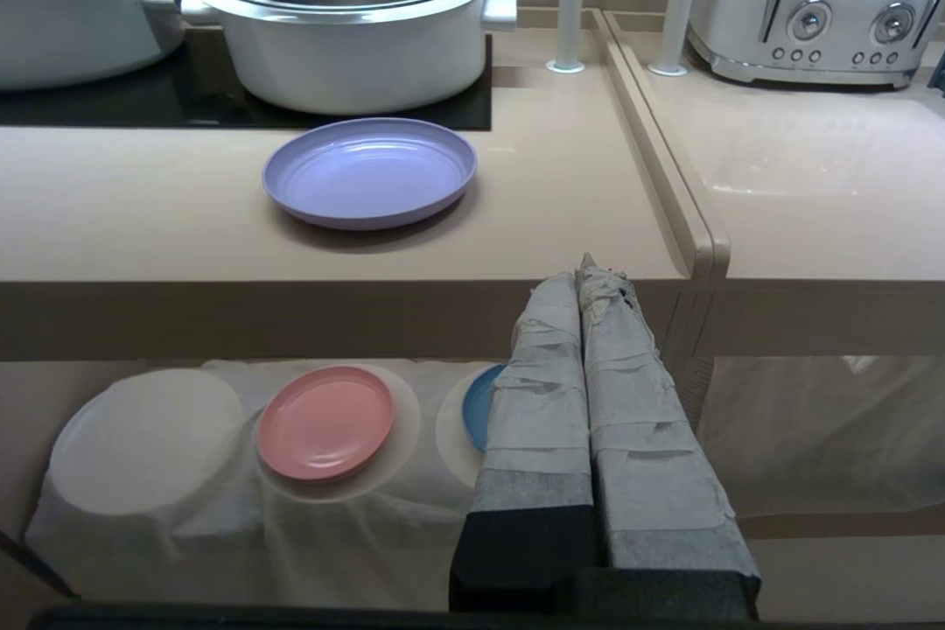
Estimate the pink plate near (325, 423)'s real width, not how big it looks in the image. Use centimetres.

19.6

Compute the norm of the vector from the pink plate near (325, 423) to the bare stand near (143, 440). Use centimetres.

25.8

